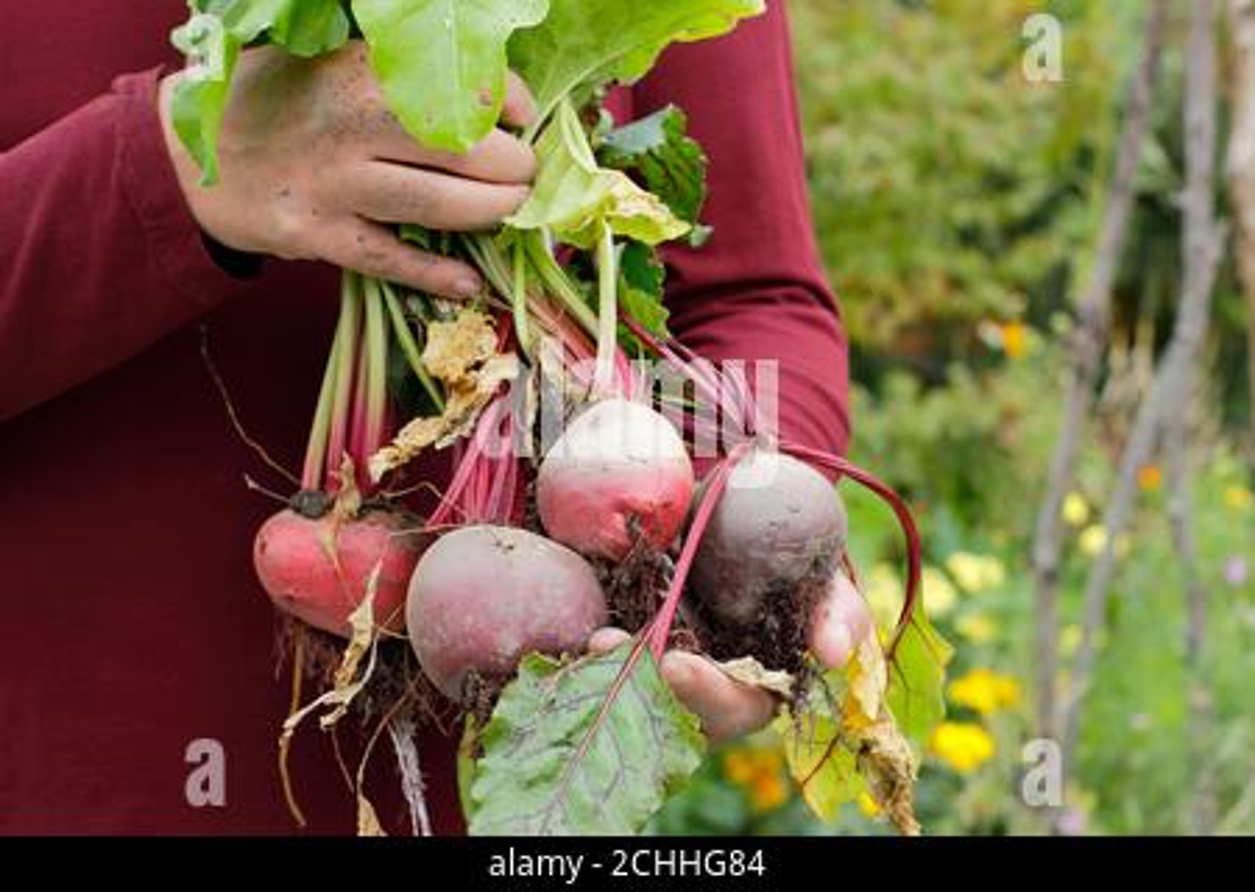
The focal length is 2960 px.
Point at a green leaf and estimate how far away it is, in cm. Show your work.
Location: (581, 748)
Opposite edges: (472, 795), (684, 709)
Size in pixels = sqrt((684 - 472)^2 + (795 - 709)^2) = 229 px
Actual size: about 8.7 cm
Distance = focal length * actual size / size in pixels = 2960 * 8.7 / 229 = 112.5 cm
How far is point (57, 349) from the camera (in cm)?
122.9
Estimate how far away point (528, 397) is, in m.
1.209
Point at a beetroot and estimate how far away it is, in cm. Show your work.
Location: (497, 603)
Opposite edges: (408, 625), (595, 578)
Size in pixels = sqrt((595 - 408)^2 + (625 - 578)^2) = 193 px
Actual size: about 7.5 cm
Distance = focal length * actual size / size in pixels = 2960 * 7.5 / 193 = 115.0 cm
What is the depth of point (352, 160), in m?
1.169
